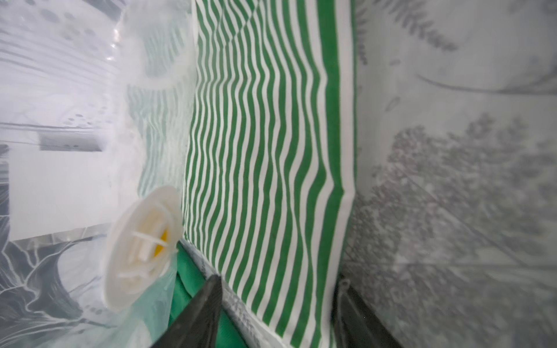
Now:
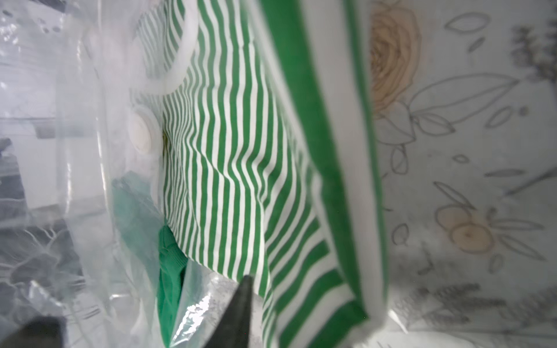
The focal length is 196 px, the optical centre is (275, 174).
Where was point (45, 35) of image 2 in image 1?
[75, 37]
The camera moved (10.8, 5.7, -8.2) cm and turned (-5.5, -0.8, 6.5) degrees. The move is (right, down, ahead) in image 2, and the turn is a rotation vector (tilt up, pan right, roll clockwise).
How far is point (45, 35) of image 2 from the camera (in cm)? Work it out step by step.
Match in image 1: (75, 37)
Lens distortion: small, but non-square pixels can throw off triangulation
Estimated depth ≈ 35.2 cm
